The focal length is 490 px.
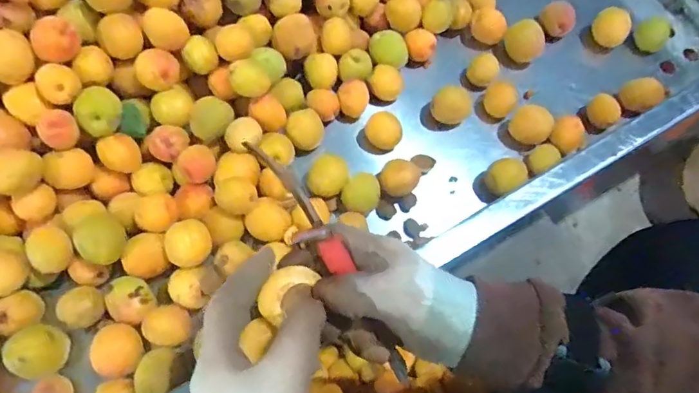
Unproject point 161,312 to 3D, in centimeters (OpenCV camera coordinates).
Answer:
(-16.3, 10.0, 42.1)

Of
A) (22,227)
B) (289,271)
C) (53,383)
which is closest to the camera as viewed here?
(289,271)

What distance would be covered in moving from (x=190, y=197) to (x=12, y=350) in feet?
0.61

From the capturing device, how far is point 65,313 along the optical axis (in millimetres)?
420

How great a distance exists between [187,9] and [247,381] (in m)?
0.36

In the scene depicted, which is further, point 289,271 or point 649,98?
point 649,98

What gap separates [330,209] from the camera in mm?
492

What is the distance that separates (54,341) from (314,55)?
0.36 meters

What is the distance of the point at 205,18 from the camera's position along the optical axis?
482 millimetres

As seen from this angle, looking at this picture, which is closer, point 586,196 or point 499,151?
point 499,151

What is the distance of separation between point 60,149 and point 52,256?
0.10 m

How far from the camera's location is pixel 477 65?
54.6 cm

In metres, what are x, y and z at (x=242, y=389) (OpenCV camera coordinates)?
(-0.062, 0.111, 0.279)

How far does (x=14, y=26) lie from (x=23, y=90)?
5.7 centimetres

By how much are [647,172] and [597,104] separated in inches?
22.22

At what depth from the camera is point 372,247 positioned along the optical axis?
32.7 cm

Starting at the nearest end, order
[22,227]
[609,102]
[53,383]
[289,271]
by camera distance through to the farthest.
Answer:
1. [289,271]
2. [53,383]
3. [22,227]
4. [609,102]

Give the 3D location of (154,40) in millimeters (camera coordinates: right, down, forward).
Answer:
(-186, -148, 463)

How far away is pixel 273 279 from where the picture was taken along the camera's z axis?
31.5 centimetres

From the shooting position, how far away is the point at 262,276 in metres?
0.31

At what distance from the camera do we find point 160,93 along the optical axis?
469 millimetres

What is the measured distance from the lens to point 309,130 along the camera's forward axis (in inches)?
19.91

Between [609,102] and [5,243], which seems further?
[609,102]
